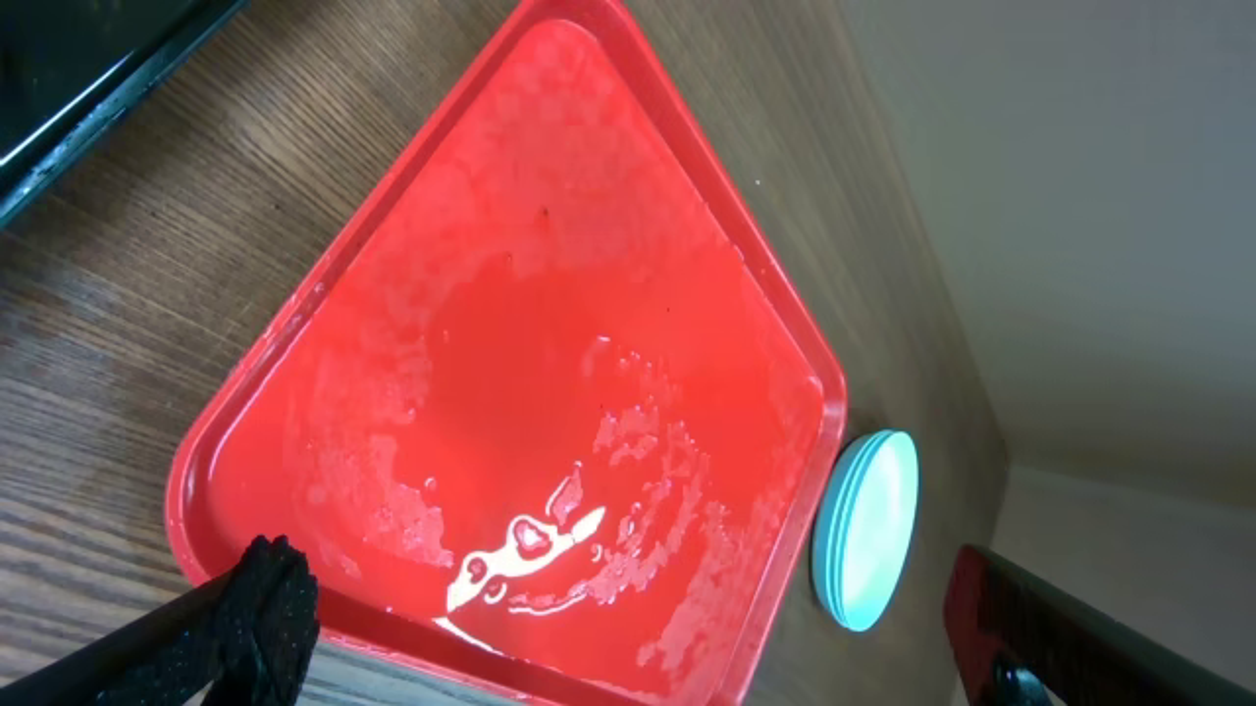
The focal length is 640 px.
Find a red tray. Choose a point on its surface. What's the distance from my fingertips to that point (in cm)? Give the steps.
Where the fingertips would meet: at (622, 580), depth ≈ 9.5 cm
Red tray: at (524, 414), depth ≈ 30.3 cm
Ahead = object depth - fingertip depth = 30.3 - 9.5 = 20.8 cm
Right of the fingertips ≈ -4.8 cm
Down from the fingertips ≈ -0.5 cm
Distance = √(ahead² + right² + down²) = √(20.8² + (-4.8)² + (-0.5)²) = 21.4 cm
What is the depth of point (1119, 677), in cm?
6.1
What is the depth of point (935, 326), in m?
0.710
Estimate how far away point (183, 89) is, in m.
0.196
